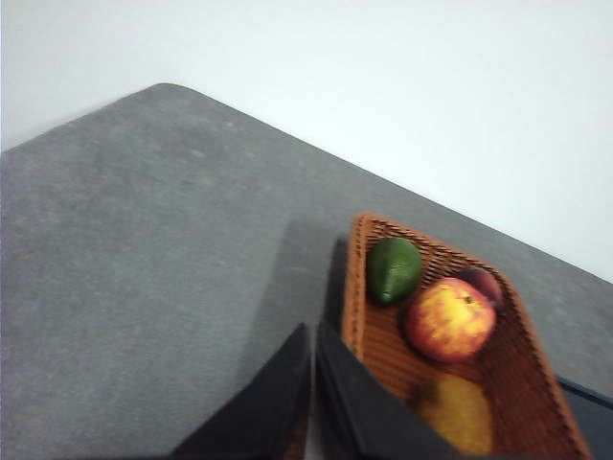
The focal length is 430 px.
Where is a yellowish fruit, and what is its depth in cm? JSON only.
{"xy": [455, 410], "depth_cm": 30.0}
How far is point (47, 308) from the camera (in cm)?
29.5
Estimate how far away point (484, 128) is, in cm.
70.0
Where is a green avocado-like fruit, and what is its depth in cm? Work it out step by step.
Location: (394, 269)
Opposite edges: (394, 237), (394, 302)
Span in the image = 302 - 237 = 65 px
Physical span ~ 6.7 cm
Distance from the camera = focal length * physical span / span in the image = 430 * 6.7 / 65 = 44.3 cm
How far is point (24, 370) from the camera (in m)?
0.256
